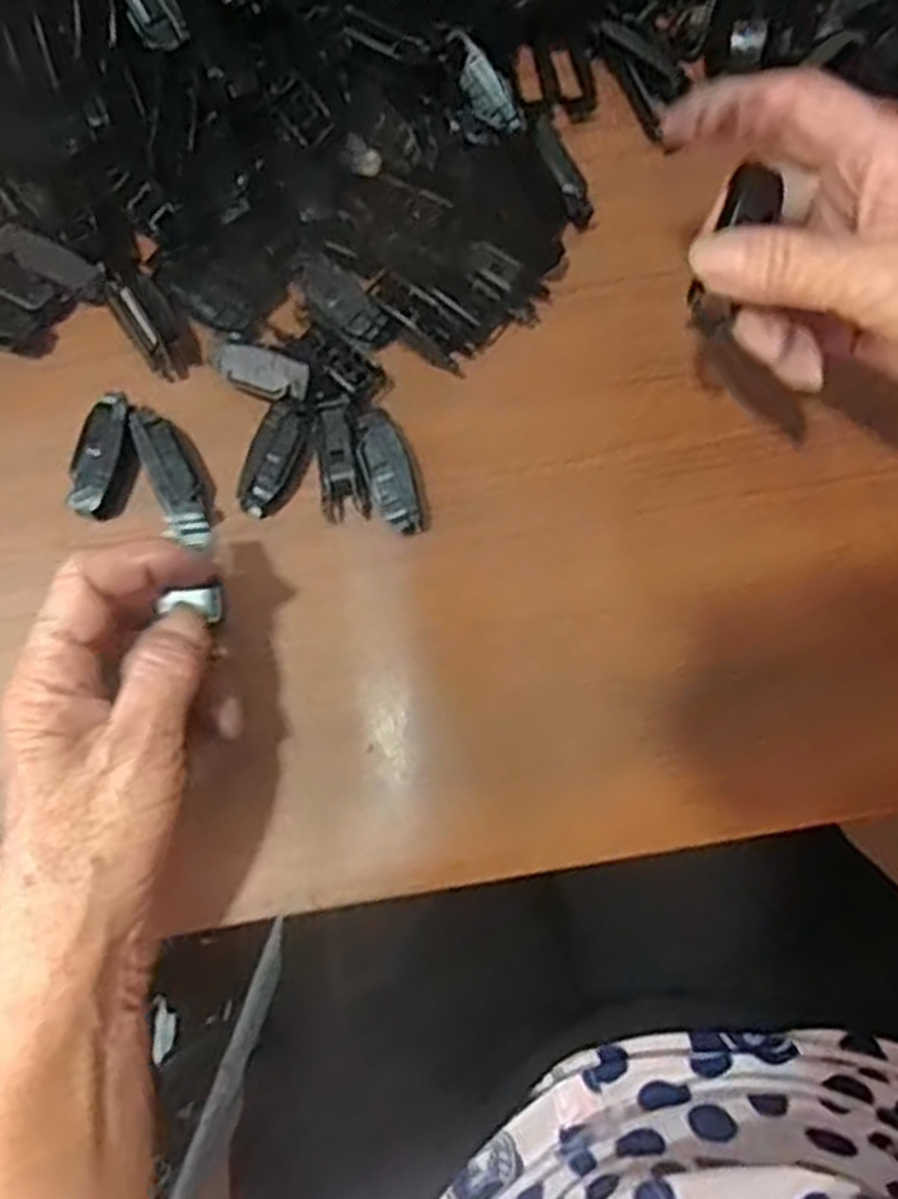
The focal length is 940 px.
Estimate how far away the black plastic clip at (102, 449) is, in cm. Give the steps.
Endpoints: (107, 393), (99, 520)
Physical size ~ 5.0 cm
Size in the image = sqrt((107 - 99)**2 + (520 - 393)**2) = 127 px
Depth = focal length * physical size / size in the image = 940 * 5.0 / 127 = 37.0 cm
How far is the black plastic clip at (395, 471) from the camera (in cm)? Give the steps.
Endpoints: (373, 406), (406, 535)
Physical size ~ 5.2 cm
Size in the image = sqrt((406 - 373)**2 + (535 - 406)**2) = 133 px
Depth = focal length * physical size / size in the image = 940 * 5.2 / 133 = 36.8 cm
